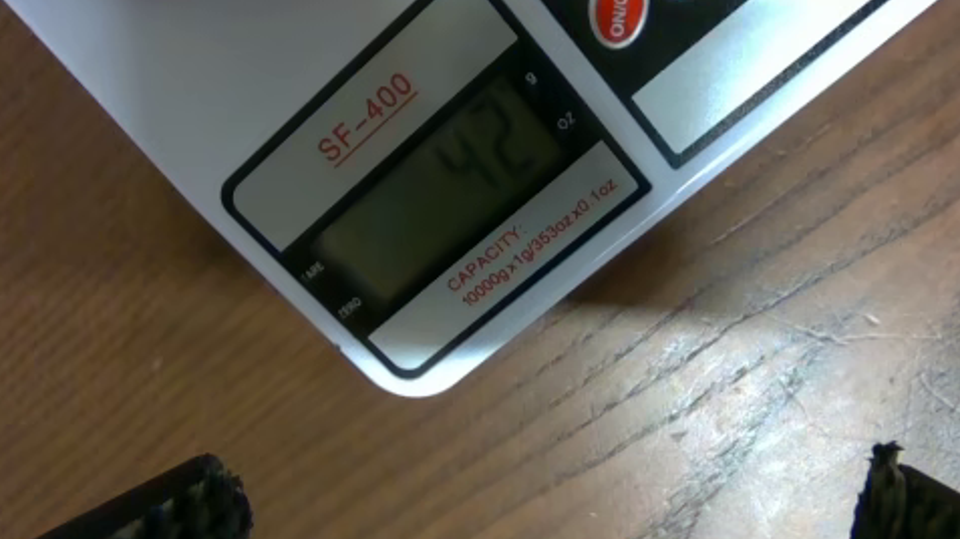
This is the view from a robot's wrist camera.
Q: Approach-axis distance from fingertips to the display located at [465, 177], please. (in cm) Tell me briefly.
A: 5.4 cm forward.
Q: Are my finger tips less than 19 cm off from the scale located at [431, 101]?
A: yes
Q: Is the gripper's aim off the display located at [465, 177] by no more than 2 cm?
A: no
